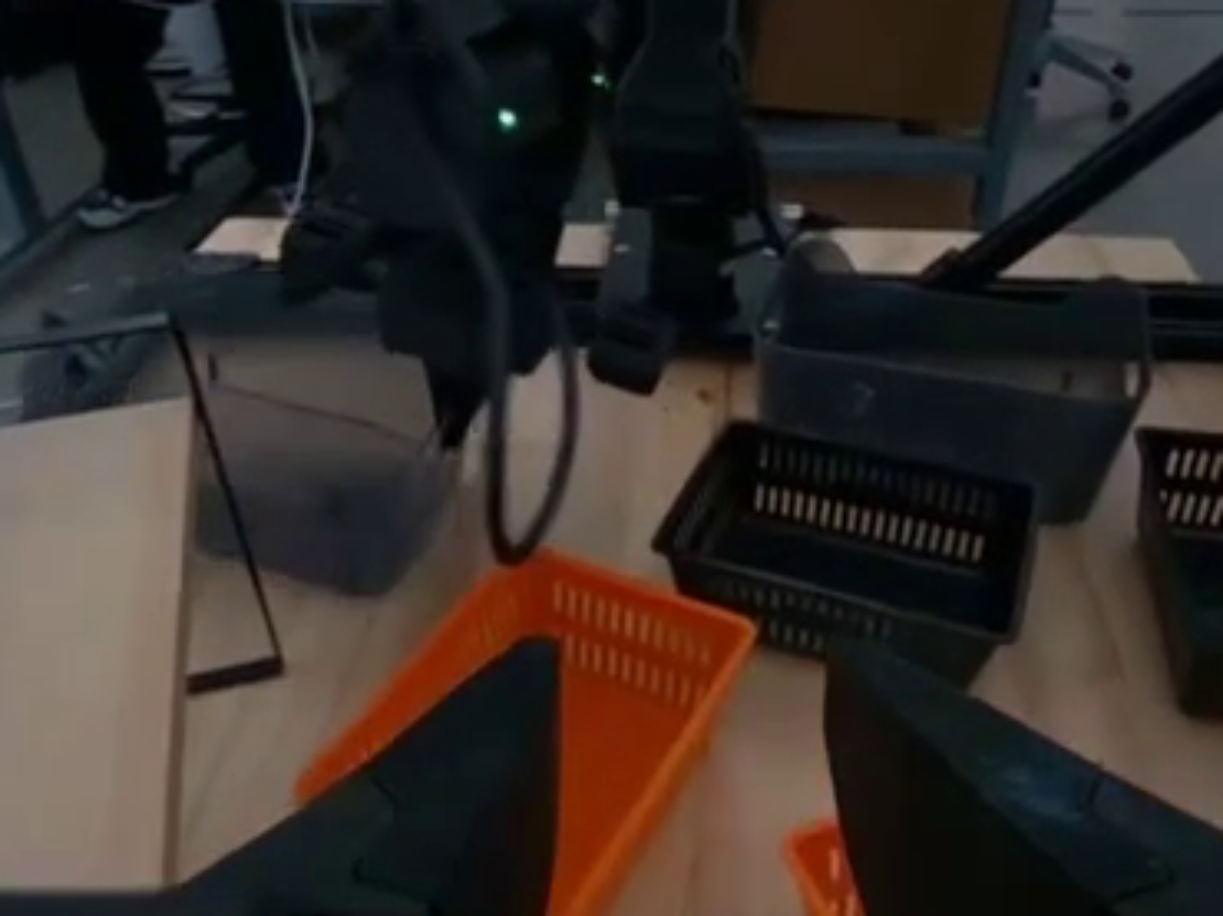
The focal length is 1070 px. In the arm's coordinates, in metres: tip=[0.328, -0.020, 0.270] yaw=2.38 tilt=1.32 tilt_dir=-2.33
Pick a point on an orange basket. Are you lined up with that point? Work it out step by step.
Orange basket: at (652, 649)
Going straight down, the gripper lands: below the image
Error right in the image ≈ 0.003 m
Error up in the image ≈ 0.267 m
Image right, in the arm's axes = (cos(yaw), sin(yaw)) = (cos(2.38), sin(2.38)) = (-0.724, 0.690)
Image up, in the arm's axes = (-sin(yaw), cos(yaw)) = (-0.690, -0.724)
Move = error right × image right + error up × image up = 0.003 × (-0.724, 0.690) + 0.267 × (-0.690, -0.724) = (-0.186, -0.191) m
Target = tip + move = (0.328, -0.020) + (-0.186, -0.191) = (0.142, -0.211) m
Distance to move = √((-0.186)² + (-0.191)²) = 0.267 m
Lined up (within 0.02 m)? 0.267 ≥ 0.02, so no
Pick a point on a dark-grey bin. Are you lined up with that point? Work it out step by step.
Dark-grey bin: at (983, 385)
Going straight down, the gripper lands: below the image
Error right in the image ≈ 0.167 m
Error up in the image ≈ 0.384 m
Image right, in the arm's axes = (cos(yaw), sin(yaw)) = (cos(2.38), sin(2.38)) = (-0.724, 0.690)
Image up, in the arm's axes = (-sin(yaw), cos(yaw)) = (-0.690, -0.724)
Move = error right × image right + error up × image up = 0.167 × (-0.724, 0.690) + 0.384 × (-0.690, -0.724) = (-0.386, -0.163) m
Target = tip + move = (0.328, -0.020) + (-0.386, -0.163) = (-0.058, -0.183) m
Distance to move = √((-0.386)² + (-0.163)²) = 0.419 m
Lined up (within 0.02 m)? 0.419 ≥ 0.02, so no
